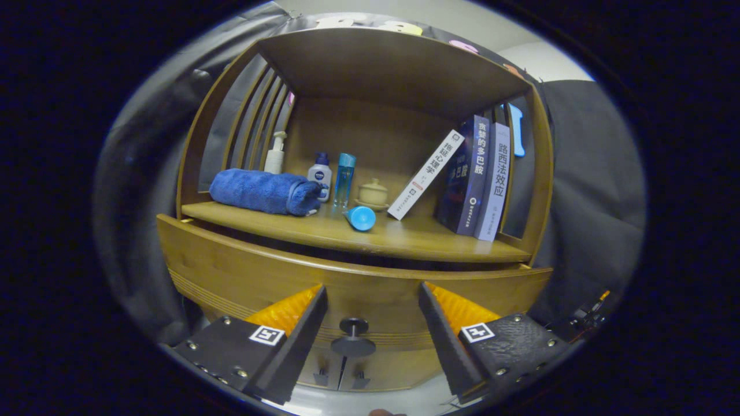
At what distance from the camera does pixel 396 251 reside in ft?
0.66

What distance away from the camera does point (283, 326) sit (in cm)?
7.8

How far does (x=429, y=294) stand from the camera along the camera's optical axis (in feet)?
0.40

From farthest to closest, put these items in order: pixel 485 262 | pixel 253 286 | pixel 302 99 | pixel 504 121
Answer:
pixel 302 99, pixel 504 121, pixel 485 262, pixel 253 286

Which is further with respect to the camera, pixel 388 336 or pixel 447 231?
pixel 447 231

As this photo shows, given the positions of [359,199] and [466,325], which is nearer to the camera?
[466,325]

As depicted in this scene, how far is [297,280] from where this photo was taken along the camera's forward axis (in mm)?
137

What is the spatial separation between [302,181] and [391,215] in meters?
0.21

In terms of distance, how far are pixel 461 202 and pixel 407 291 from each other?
254 millimetres

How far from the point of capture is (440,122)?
1.684 feet

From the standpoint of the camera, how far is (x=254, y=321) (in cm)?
7.5

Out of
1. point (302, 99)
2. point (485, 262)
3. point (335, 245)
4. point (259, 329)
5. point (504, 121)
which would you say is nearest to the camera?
point (259, 329)

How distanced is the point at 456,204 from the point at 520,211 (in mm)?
561

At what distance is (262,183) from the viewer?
0.23 meters

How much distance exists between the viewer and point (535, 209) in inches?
9.05

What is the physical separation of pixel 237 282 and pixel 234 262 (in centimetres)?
2.4

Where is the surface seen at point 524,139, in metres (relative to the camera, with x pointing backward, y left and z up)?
(-0.605, -0.693, 0.408)

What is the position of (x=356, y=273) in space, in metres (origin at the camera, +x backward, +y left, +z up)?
(-0.140, 0.014, -0.051)

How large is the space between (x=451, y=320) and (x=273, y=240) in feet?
0.63

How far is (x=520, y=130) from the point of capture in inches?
23.57

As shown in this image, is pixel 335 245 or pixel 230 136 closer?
pixel 335 245

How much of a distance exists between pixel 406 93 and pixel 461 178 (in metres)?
0.31

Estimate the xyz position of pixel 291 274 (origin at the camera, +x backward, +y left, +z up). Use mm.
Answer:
(-136, 68, -54)
